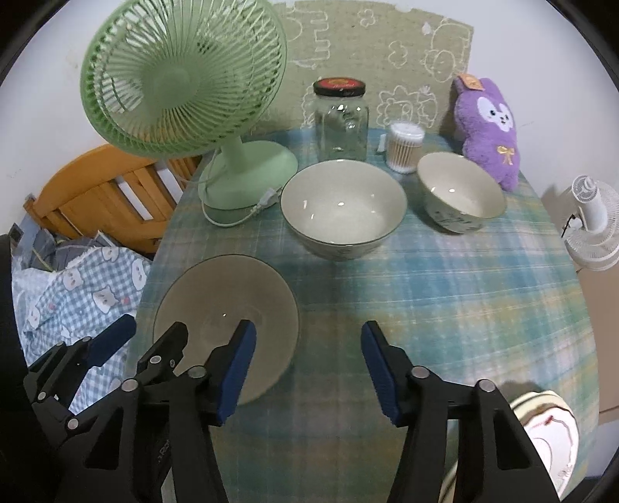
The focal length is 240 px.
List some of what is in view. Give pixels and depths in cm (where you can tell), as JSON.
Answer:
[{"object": "green fan", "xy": [185, 77], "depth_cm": 13.3}, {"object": "checked tablecloth", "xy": [445, 294], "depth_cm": 23.3}, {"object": "stacked plates", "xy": [549, 429]}]

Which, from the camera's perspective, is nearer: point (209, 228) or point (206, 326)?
point (206, 326)

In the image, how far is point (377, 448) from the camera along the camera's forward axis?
0.16 metres

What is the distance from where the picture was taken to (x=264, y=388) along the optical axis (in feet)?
0.46

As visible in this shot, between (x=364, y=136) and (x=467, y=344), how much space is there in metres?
0.30

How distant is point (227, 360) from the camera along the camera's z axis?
0.266ft

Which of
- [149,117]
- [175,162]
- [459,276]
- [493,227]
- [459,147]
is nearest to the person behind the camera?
[149,117]

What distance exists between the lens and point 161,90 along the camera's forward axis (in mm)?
134

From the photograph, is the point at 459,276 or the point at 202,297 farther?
the point at 459,276

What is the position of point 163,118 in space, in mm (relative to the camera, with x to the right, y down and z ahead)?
(-135, -137, 161)

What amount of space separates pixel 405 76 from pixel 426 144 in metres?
0.14

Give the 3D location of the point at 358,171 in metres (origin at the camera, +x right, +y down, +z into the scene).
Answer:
(0.058, -0.107, 0.255)

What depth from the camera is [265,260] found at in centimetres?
27.8

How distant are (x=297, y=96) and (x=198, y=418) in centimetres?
46.6

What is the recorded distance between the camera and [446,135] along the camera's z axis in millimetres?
390

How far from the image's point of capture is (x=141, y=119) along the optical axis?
6.03 inches

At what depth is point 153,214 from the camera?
578 mm

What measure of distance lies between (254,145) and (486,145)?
40.6 cm
